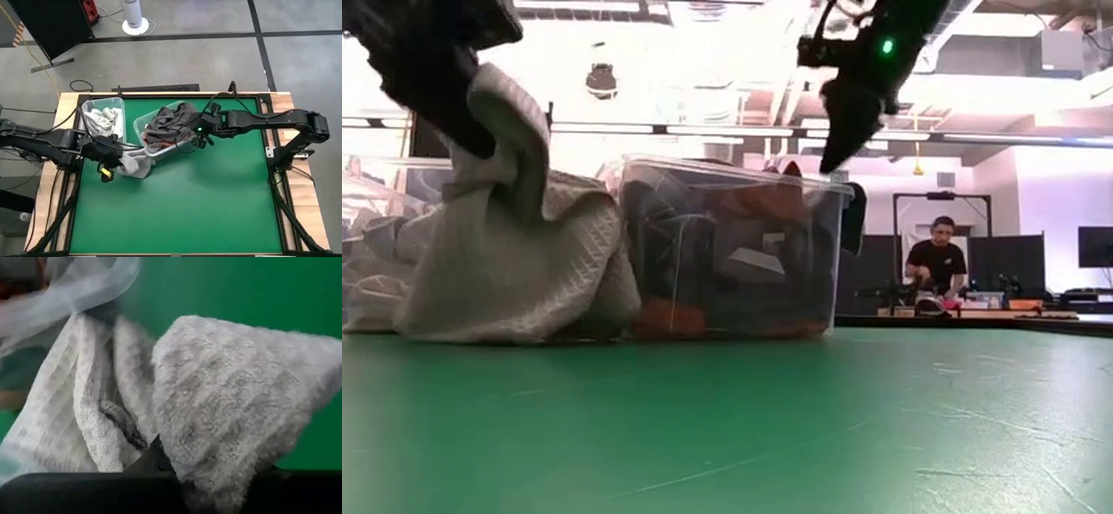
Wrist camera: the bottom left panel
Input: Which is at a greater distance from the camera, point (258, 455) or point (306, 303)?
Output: Point (306, 303).
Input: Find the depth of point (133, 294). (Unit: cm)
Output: 31.8 cm.
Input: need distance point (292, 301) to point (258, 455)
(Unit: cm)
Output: 35.7 cm.
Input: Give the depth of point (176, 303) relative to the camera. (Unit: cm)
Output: 32.2 cm.
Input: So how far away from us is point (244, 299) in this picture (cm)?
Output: 33.8 cm.
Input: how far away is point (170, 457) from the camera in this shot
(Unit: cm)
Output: 6.4 cm.
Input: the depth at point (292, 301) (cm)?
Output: 34.7 cm.
